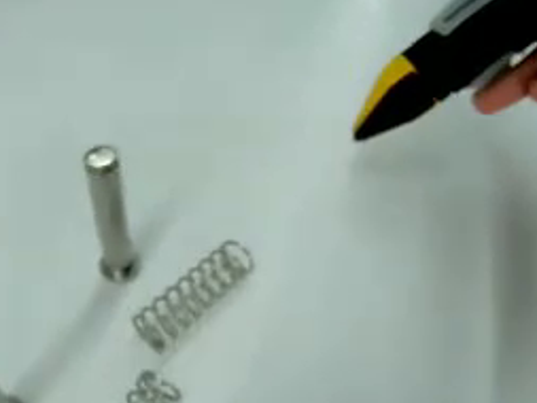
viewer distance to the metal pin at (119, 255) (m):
0.169
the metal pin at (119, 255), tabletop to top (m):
0.057
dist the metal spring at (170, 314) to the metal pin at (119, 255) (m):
0.030
